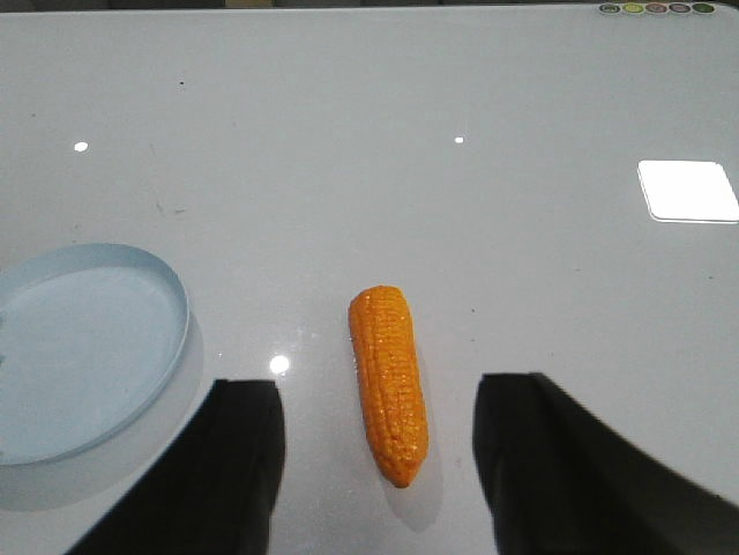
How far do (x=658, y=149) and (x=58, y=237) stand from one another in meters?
0.555

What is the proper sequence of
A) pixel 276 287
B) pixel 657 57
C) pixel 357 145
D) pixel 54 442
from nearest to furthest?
pixel 54 442 < pixel 276 287 < pixel 357 145 < pixel 657 57

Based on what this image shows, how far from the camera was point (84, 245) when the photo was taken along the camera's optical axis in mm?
469

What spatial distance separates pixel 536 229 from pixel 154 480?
1.448ft

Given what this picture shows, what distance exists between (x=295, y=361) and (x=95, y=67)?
500 millimetres

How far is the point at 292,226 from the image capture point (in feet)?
1.640

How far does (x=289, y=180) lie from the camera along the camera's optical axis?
1.769 ft

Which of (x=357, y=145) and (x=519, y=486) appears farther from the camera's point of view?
(x=357, y=145)

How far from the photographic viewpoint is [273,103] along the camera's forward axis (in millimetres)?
626

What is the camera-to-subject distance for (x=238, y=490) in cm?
8.0

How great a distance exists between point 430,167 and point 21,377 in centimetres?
37.8

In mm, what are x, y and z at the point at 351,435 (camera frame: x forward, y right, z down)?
(372, -9, 112)

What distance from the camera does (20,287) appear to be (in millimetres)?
463

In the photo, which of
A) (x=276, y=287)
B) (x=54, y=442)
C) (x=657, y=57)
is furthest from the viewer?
(x=657, y=57)

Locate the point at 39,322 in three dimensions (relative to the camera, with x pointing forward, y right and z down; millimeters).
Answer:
(444, -252, 45)

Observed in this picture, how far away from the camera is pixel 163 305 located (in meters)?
0.449

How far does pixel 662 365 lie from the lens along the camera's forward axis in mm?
393

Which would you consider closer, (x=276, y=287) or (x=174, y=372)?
(x=174, y=372)

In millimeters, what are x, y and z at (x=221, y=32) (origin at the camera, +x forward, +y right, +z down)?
(733, -185, -295)

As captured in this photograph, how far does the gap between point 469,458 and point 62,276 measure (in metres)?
0.353

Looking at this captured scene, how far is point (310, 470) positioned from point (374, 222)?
0.723 feet

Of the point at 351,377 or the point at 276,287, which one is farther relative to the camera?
the point at 276,287

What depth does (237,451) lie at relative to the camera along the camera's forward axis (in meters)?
0.088
